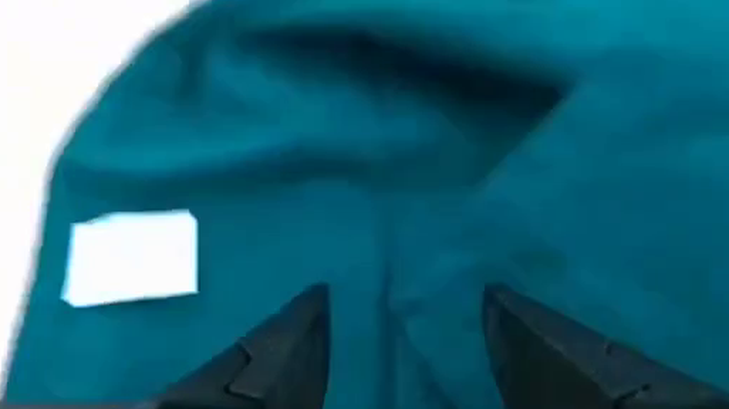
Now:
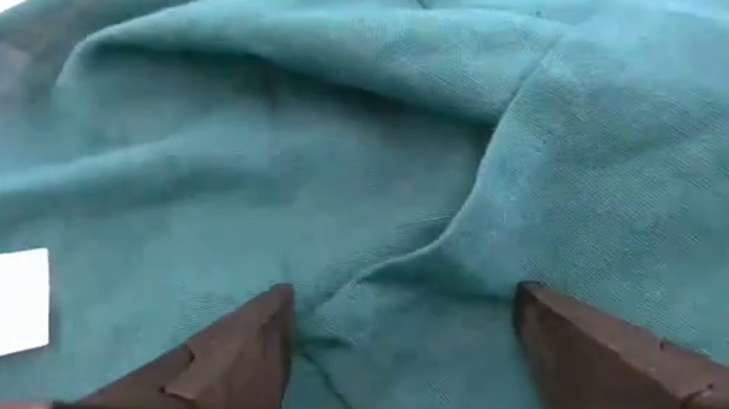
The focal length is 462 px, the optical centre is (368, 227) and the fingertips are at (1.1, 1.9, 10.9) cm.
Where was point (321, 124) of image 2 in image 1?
[420, 112]
